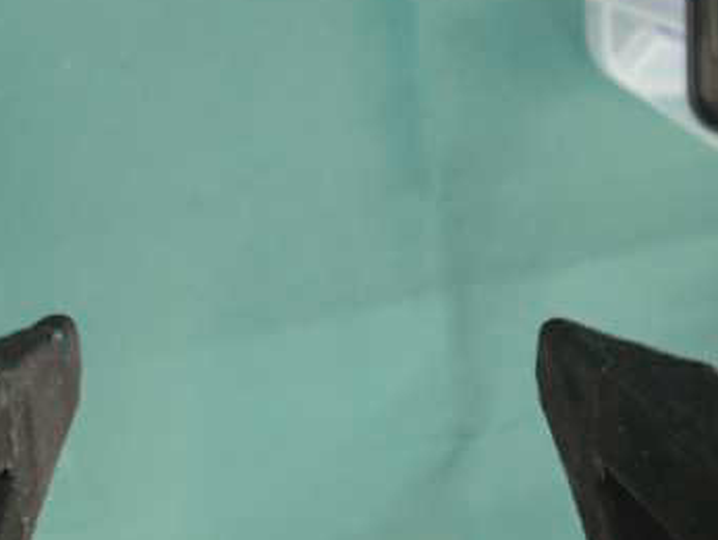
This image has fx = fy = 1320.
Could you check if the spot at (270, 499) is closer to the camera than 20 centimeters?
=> No.
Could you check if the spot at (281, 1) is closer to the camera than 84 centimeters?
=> Yes.
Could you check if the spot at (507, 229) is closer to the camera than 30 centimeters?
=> No.
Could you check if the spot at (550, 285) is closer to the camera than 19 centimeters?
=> No.
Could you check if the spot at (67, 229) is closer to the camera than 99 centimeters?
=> Yes.
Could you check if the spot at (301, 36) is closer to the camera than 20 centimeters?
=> No.
